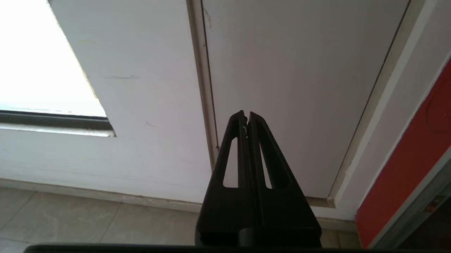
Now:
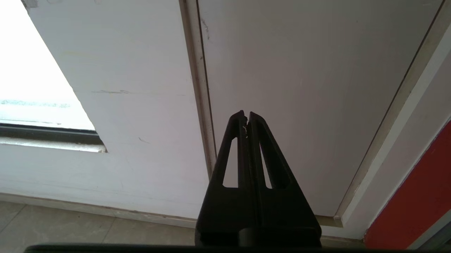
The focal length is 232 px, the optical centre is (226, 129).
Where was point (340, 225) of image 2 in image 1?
[333, 206]
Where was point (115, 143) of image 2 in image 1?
[124, 128]
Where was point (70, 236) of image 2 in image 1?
[79, 219]
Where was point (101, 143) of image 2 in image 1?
[111, 128]
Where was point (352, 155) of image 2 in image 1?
[342, 136]
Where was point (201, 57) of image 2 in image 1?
[204, 45]
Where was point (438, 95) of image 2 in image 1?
[413, 76]
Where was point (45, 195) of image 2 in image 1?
[55, 181]
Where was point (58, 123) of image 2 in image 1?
[70, 111]
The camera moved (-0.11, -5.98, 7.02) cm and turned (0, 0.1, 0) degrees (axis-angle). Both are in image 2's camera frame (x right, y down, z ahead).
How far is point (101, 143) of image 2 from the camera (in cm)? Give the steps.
In image 1: (111, 128)
Lens distortion: small
Without the rotation = (111, 128) rotated by (0, -0.1, 0) degrees = (110, 128)
Shift in y = 128 - 143 = -15 px
Pixels from centre = 128 - 129 = -1 px
Depth = (focal length * move down - pixels from centre * move ahead) / shift = (232 * (-5.98) - (-1) * 7.02) / (-15) = (-1387.36 - (-7.02)) / (-15) = -1380.34 / (-15) = 92.0 cm
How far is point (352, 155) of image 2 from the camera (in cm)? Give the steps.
In image 1: (342, 136)
Lens distortion: small
Without the rotation = (342, 136) rotated by (0, -0.1, 0) degrees = (341, 136)
Shift in y = 136 - 155 = -19 px
Pixels from centre = 136 - 129 = 7 px
Depth = (focal length * move down - pixels from centre * move ahead) / shift = (232 * (-5.98) - 7 * 7.02) / (-19) = (-1387.36 - 49.14) / (-19) = -1436.5 / (-19) = 75.6 cm
